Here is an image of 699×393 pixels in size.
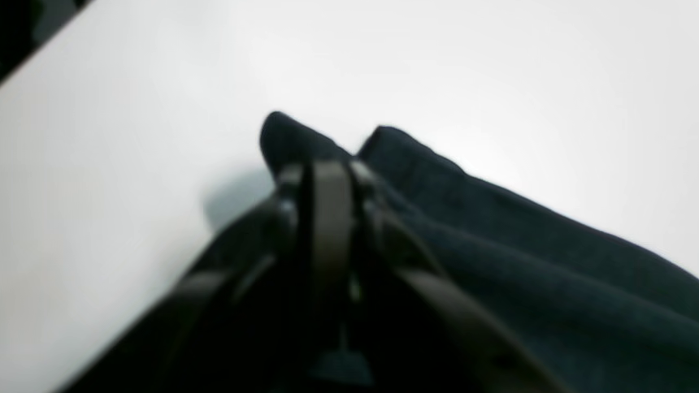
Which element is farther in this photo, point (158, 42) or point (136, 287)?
point (158, 42)

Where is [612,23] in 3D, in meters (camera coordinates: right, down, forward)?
(0.124, -0.081, 0.223)

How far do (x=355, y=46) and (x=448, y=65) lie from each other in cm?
4.1

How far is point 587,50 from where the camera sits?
0.703ft

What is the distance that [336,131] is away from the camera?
0.583ft

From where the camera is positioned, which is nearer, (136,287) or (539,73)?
(136,287)

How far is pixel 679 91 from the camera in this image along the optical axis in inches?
8.37

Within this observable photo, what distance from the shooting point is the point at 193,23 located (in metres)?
0.186

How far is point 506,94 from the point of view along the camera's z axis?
0.649 ft

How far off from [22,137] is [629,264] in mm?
231

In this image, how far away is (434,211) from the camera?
168mm

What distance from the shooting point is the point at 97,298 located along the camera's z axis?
139mm

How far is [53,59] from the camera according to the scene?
0.553 ft

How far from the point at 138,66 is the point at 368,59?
0.095 meters

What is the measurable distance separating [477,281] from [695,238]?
95 mm

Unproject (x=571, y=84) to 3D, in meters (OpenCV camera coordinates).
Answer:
(0.097, -0.049, 0.205)

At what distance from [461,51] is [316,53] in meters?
0.065

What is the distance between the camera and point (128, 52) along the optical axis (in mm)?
176

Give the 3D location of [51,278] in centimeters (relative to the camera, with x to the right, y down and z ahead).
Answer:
(-10.0, 2.7, 13.9)

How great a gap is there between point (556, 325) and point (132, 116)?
17.4 cm
